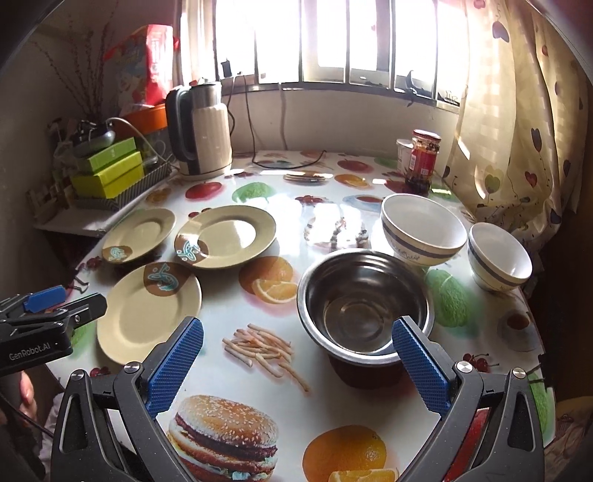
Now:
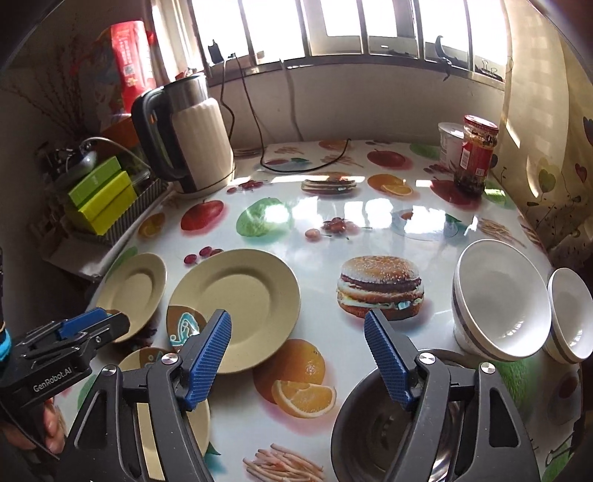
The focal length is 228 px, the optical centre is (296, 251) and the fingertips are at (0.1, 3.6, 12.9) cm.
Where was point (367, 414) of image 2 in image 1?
[324, 290]
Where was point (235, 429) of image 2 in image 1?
[219, 314]
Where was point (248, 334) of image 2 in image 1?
[236, 251]
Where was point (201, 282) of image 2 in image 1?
[203, 223]
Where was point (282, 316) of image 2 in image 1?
[263, 239]
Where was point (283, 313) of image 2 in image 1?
[263, 238]
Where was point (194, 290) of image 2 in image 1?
[197, 228]
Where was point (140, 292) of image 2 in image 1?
[148, 233]
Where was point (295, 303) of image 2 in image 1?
[274, 232]
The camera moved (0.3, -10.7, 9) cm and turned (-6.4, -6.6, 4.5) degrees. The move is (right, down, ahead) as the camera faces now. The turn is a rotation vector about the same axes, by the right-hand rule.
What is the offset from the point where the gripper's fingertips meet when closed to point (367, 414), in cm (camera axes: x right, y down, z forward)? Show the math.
Match in image 1: (324, 290)
Lens distortion: too large to triangulate
Depth by eye: about 12.8 cm
Right of the camera: about 5.1 cm
Down from the camera: about 11.7 cm
From the fingertips = (right, down, depth) - fingertips = (5.1, 11.7, 12.8) - (0.1, 3.6, 12.9) = (5.0, 8.1, -0.1) cm
Between the fingers? no
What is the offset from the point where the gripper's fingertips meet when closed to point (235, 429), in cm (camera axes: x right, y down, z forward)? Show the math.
Match in image 1: (219, 314)
Lens distortion: too large to triangulate
Depth by eye: about 14.7 cm
Right of the camera: about -5.2 cm
Down from the camera: about 15.3 cm
From the fingertips = (right, down, depth) - fingertips = (-5.2, 15.3, 14.7) - (0.1, 3.6, 12.9) = (-5.3, 11.7, 1.8) cm
Between the fingers? no
